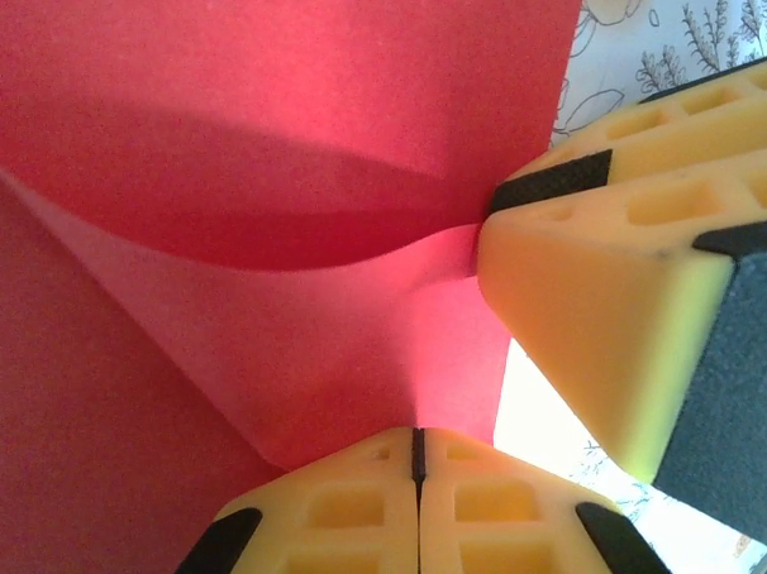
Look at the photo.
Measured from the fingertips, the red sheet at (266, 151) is 2.4 inches away.
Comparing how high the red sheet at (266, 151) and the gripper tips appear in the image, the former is higher.
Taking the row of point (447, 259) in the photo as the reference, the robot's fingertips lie below it.
